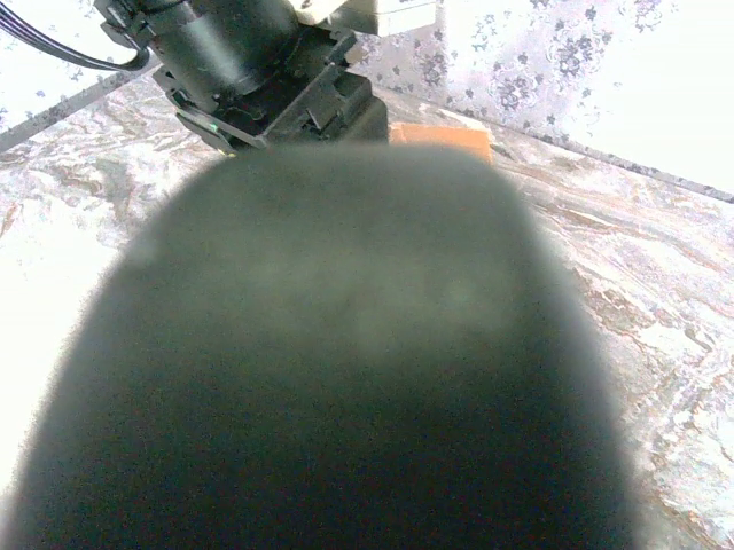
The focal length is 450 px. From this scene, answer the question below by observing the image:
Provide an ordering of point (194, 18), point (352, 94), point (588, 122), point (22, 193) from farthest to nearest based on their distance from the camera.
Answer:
point (588, 122) > point (22, 193) > point (352, 94) > point (194, 18)

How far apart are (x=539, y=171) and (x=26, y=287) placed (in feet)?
1.856

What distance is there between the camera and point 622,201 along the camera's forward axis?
0.513 meters

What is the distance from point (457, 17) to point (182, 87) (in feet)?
1.604

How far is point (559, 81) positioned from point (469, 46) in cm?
12.3

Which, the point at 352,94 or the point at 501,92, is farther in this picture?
the point at 501,92

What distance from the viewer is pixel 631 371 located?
38.0cm

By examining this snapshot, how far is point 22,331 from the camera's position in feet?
1.294

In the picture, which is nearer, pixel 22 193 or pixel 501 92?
pixel 22 193

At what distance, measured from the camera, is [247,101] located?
173mm

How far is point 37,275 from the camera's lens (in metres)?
0.433

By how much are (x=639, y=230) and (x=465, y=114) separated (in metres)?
0.291

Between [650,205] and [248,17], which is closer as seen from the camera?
[248,17]

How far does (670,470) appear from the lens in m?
0.331

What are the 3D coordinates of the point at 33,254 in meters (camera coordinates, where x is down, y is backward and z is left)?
(-0.021, -0.449, 0.339)

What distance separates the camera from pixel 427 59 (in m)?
0.620

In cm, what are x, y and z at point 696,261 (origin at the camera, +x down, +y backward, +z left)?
(-1.4, -45.8, -33.9)

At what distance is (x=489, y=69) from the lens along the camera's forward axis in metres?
0.585

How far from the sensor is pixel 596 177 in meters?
0.539

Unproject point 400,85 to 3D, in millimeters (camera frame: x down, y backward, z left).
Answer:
(-286, -671, -49)

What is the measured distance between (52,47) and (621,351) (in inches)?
17.07

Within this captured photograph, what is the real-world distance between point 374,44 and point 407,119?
0.456 ft

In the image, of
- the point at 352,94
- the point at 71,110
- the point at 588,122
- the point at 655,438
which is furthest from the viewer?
the point at 71,110
